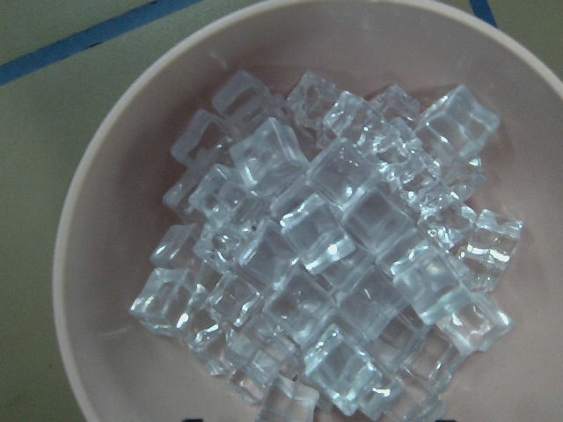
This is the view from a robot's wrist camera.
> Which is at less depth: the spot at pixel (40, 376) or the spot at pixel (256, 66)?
the spot at pixel (256, 66)
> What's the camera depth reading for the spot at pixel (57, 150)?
22.6cm
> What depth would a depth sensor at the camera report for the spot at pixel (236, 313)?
18.7cm
